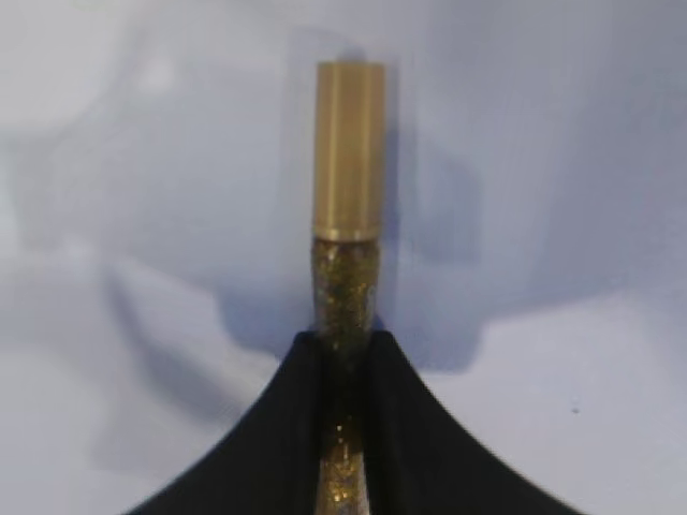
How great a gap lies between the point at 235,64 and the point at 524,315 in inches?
3.11

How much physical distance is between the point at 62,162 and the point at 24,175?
10mm

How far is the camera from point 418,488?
64 millimetres

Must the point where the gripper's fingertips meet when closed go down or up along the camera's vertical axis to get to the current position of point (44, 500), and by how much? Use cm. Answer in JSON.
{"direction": "down", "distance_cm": 5.2}

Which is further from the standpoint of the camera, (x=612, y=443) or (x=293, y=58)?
(x=612, y=443)

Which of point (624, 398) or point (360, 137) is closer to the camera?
point (360, 137)

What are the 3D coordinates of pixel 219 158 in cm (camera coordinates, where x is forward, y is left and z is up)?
(11.0, 2.6, 1.6)

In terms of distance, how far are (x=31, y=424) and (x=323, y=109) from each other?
12.0cm

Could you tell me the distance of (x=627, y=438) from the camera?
4.75 inches

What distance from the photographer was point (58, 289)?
127 millimetres

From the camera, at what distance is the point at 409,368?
98 millimetres

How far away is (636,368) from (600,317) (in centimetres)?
1.5

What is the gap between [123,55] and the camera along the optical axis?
0.105 m

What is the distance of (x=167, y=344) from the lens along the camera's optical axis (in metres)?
0.129

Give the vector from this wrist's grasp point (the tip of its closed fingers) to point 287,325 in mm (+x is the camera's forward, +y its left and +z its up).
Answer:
(1, 12, 5)

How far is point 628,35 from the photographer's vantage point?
0.306 feet

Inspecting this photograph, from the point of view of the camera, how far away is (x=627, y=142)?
0.325ft

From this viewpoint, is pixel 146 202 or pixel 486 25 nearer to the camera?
pixel 486 25

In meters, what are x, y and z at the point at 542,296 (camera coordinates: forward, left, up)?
(0.111, -0.041, -0.013)

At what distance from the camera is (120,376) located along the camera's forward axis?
0.134 metres

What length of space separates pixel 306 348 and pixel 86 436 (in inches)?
3.09

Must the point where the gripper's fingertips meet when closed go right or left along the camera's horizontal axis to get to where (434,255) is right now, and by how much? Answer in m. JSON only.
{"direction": "right", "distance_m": 0.020}

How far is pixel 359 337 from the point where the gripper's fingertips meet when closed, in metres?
0.017

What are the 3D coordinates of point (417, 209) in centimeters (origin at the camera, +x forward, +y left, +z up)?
(10.8, -1.5, 0.6)

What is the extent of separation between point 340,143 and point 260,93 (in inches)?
0.84
